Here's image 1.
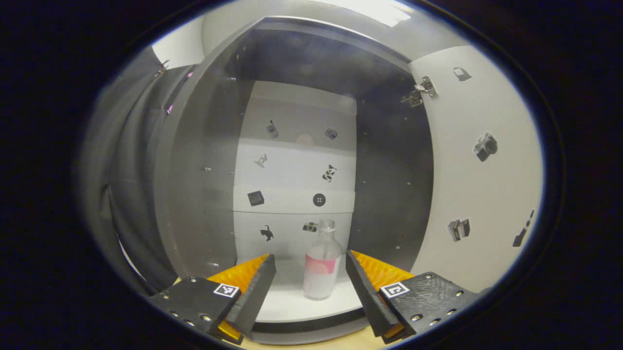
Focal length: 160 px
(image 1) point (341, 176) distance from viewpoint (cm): 48
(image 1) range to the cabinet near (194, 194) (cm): 13
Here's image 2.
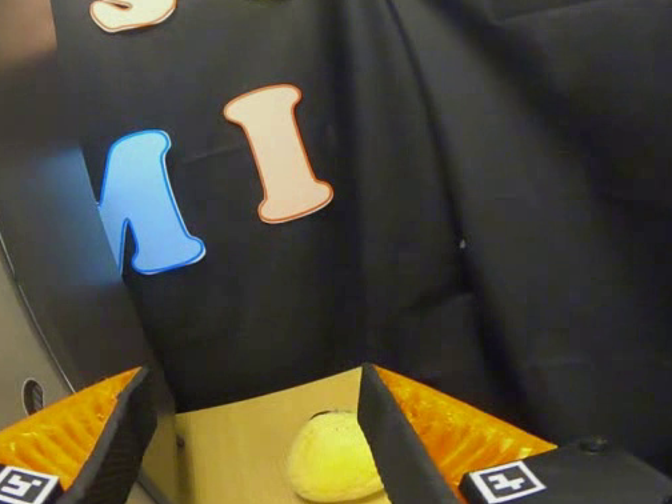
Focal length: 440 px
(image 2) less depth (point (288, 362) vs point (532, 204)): point (532, 204)
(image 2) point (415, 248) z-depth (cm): 92
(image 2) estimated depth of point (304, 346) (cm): 93
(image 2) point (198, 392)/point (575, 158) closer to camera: point (575, 158)
